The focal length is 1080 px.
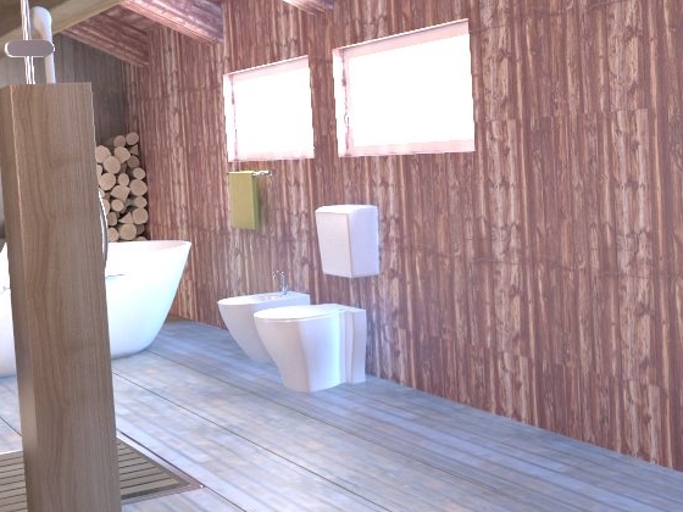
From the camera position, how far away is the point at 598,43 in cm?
401

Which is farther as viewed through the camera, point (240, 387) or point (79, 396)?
point (240, 387)

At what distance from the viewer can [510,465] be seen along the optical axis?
13.4 feet

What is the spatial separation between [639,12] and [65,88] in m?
2.00

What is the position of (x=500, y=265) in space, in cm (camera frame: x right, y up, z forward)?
(68, -4, 468)

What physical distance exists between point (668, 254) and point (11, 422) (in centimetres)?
316

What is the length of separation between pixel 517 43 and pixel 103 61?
538 centimetres

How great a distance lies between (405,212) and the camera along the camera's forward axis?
5314mm

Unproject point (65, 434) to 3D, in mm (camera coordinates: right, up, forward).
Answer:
(-887, -573, 3478)

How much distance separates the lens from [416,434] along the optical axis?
15.0 ft

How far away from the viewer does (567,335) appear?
4346mm

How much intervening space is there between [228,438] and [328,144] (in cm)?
193

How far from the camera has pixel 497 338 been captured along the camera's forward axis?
476 centimetres

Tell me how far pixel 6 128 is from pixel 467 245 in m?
2.22

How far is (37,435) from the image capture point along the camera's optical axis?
11.3 ft

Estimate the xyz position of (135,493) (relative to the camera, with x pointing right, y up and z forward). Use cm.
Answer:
(-75, -87, 397)

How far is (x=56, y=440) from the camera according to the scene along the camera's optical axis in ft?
11.4

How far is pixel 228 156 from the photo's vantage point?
284 inches

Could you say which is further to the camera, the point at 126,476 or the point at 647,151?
the point at 126,476

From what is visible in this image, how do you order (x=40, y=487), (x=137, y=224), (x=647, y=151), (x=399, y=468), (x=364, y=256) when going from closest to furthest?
(x=40, y=487) → (x=647, y=151) → (x=399, y=468) → (x=364, y=256) → (x=137, y=224)

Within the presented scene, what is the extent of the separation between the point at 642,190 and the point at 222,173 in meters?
3.92

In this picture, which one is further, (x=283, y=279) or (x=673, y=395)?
(x=283, y=279)

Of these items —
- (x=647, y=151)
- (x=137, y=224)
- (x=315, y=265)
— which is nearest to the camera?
(x=647, y=151)
